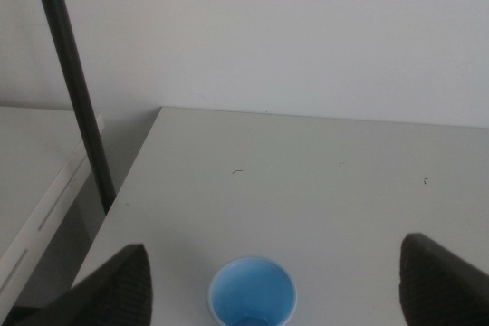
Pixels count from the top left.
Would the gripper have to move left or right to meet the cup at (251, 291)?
Left.
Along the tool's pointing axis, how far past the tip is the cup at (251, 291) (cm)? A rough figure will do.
About 20 cm.
